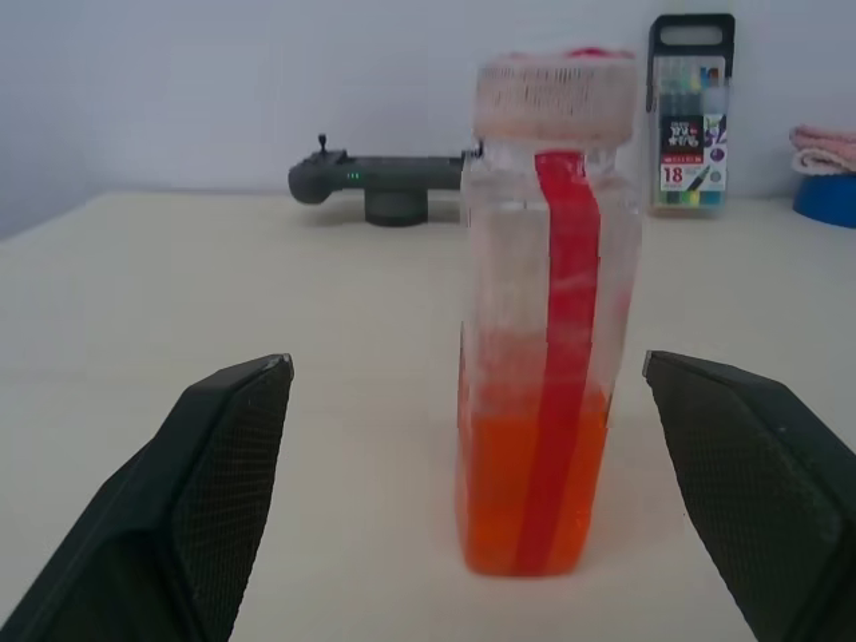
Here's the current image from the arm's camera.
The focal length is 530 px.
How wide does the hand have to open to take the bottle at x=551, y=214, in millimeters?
Just about 41 millimeters.

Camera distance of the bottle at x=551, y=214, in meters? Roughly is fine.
0.12 meters.

